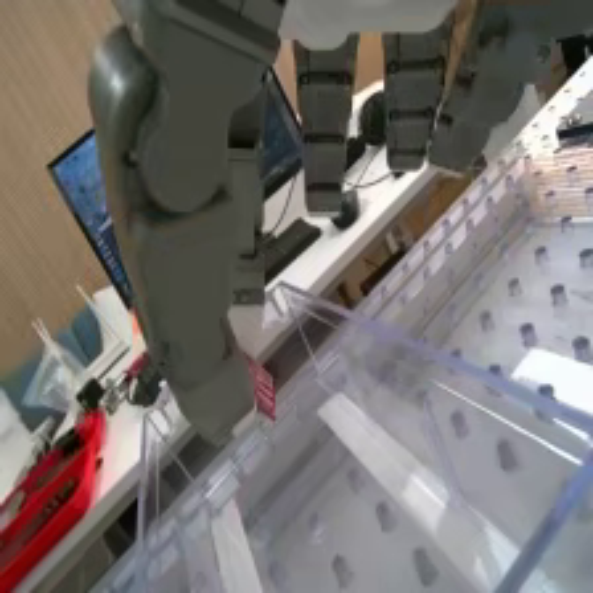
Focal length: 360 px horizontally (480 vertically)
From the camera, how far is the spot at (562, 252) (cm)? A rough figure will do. About 20 centimetres.
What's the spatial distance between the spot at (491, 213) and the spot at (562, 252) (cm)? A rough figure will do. My estimate is 8 centimetres.
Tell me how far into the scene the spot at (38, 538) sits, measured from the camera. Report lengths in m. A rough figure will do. 0.48 metres.
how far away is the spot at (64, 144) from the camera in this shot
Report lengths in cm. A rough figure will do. Maybe 228 centimetres.
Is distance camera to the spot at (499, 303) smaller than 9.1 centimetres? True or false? false
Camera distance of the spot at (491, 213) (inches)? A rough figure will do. The spot at (491, 213) sits about 11 inches away.
